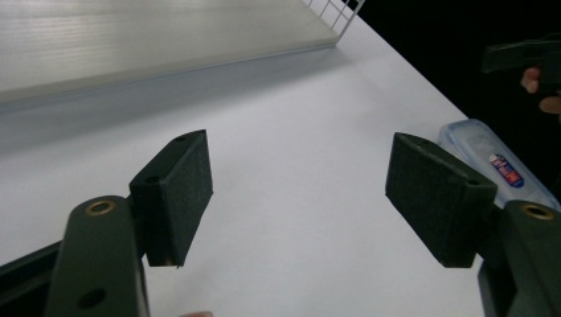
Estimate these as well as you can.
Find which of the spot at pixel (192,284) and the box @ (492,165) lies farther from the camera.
The box @ (492,165) is further away.

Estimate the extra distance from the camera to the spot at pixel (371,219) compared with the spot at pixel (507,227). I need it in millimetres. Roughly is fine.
About 180 millimetres further away.

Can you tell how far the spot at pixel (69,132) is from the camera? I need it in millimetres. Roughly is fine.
Roughly 183 millimetres.

